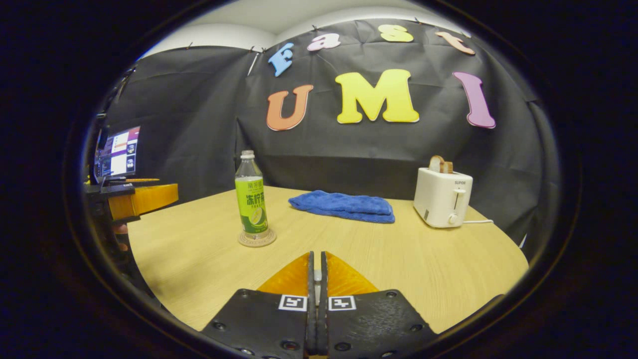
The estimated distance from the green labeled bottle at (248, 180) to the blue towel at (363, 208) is 339 mm.
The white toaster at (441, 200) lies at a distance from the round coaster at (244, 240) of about 490 mm.
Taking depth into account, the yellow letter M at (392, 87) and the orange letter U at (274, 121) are 655 mm apart.
